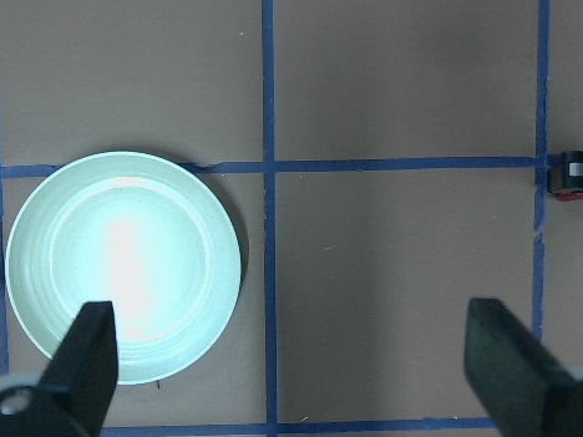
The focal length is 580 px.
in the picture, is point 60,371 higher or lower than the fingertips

Point 60,371 is lower in the picture.

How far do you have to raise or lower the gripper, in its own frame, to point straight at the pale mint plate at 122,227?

The gripper should go 0.081 metres down.

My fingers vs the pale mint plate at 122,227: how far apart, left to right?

Something like 0.128 metres left.

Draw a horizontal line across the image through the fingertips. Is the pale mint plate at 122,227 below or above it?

In the image, the pale mint plate at 122,227 is above the fingertips.

